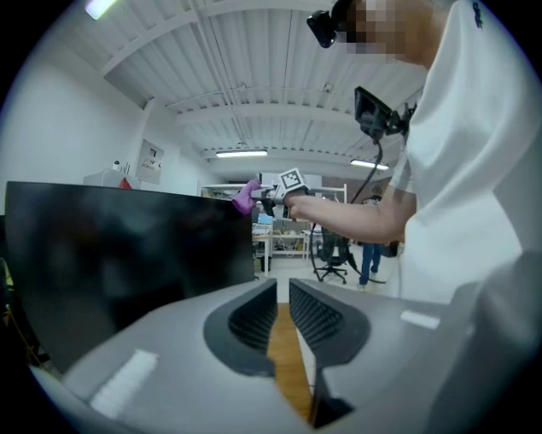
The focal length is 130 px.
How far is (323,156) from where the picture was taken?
9.976 feet

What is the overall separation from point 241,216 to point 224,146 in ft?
10.44

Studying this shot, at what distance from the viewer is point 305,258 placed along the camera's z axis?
2.78 m

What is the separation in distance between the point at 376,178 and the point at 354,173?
90.8 cm

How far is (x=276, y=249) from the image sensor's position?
3.03 metres

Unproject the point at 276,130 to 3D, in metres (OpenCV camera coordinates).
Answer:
(0.093, -1.731, 2.284)

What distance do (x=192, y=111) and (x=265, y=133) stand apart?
144.0cm

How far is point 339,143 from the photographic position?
2.51 metres

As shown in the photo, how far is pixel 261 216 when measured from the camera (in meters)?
2.46

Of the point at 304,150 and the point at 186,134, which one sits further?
the point at 304,150

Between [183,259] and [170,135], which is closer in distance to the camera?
[183,259]

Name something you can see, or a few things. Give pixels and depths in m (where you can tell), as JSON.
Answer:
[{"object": "cloth", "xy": [247, 195], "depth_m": 0.438}, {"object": "monitor", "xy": [126, 255]}]

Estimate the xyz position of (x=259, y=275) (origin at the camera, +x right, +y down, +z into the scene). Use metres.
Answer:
(-0.198, 0.956, 1.987)

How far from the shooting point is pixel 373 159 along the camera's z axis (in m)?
2.90

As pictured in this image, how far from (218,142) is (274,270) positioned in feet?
9.89

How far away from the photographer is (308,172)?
3.35m

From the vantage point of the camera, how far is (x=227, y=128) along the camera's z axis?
2.18 metres
